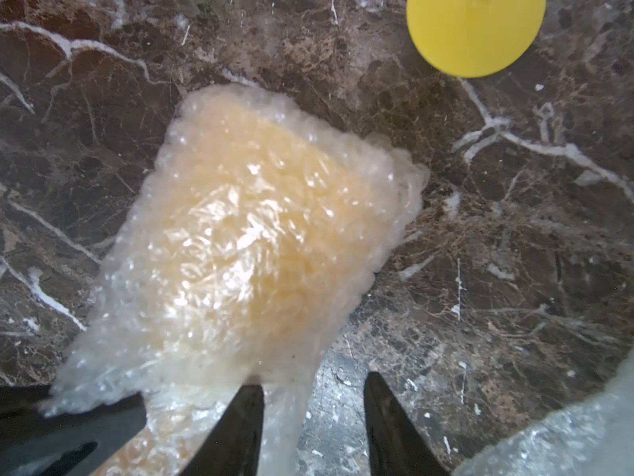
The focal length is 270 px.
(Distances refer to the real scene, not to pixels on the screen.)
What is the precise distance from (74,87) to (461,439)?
1.061ft

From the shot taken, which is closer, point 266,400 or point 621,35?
point 266,400

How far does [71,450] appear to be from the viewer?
8.6cm

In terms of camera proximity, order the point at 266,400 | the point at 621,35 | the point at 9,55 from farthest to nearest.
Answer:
the point at 9,55 > the point at 621,35 > the point at 266,400

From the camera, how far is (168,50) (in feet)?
0.55

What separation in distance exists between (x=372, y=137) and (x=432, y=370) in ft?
0.45

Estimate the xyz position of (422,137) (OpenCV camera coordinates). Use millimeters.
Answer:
(62, -56, 159)

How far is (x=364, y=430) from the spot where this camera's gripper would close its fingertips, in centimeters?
10.1

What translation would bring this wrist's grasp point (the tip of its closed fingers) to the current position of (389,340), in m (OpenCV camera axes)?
(0.045, 0.008, 0.070)

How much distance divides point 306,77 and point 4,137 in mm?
210

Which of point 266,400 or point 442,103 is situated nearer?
point 266,400

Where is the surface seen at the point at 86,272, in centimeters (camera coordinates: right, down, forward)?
(-15.6, 2.2, 17.7)

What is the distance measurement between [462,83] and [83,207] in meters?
0.25

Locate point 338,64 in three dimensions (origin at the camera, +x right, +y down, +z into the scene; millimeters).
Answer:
(13, -98, 160)

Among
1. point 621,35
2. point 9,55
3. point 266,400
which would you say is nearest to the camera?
point 266,400

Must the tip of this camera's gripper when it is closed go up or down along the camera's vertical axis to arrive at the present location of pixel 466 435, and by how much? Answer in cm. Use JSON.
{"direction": "down", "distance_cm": 6.2}

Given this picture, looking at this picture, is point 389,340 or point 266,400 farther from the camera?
point 389,340

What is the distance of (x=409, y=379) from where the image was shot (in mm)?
165

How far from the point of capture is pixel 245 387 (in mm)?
85

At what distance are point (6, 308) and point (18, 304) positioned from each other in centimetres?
1.0

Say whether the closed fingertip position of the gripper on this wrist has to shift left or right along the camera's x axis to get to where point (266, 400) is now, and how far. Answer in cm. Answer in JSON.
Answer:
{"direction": "left", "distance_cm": 2.0}

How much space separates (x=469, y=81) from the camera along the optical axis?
15.6 cm

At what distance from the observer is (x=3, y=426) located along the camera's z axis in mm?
76

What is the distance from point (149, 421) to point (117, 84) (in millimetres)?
185

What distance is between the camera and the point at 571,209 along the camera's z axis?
155mm

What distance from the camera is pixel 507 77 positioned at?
154mm

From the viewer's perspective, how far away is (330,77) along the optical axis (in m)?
0.16
